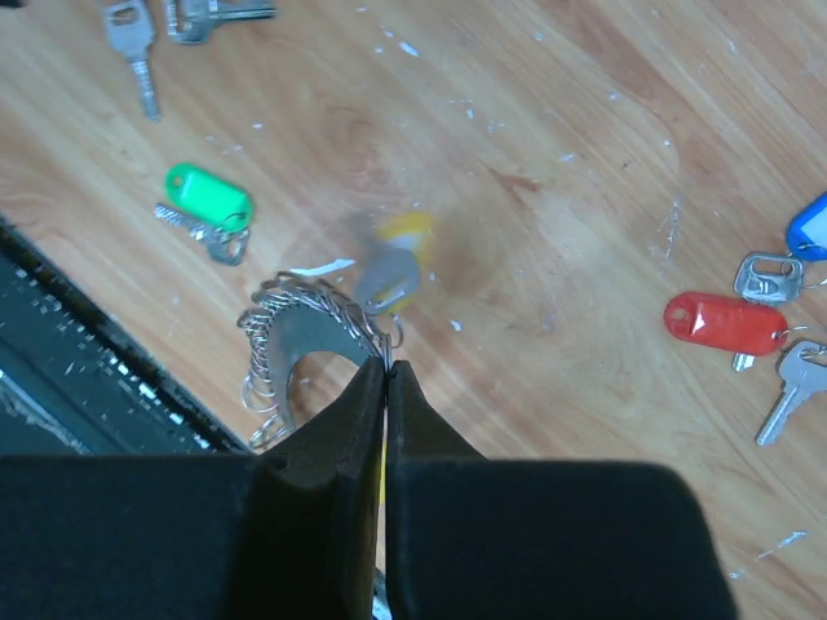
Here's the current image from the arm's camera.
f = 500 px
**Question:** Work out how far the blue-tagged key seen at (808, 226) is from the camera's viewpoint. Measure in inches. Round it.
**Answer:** 8 inches or so.

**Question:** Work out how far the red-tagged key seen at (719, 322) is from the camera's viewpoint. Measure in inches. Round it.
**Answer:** 9 inches or so.

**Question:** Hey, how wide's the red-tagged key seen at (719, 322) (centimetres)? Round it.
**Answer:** Just about 2 centimetres.

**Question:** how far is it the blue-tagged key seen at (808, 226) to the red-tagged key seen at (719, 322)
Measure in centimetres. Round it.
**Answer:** ~5 centimetres

